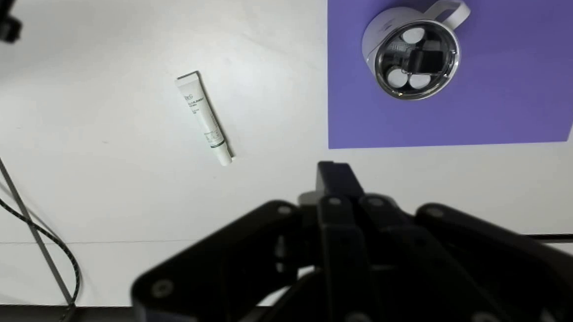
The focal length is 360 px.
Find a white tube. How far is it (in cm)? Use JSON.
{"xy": [187, 83], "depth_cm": 50.1}
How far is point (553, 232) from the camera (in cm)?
58.5
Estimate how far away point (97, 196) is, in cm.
61.9
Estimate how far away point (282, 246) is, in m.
0.120
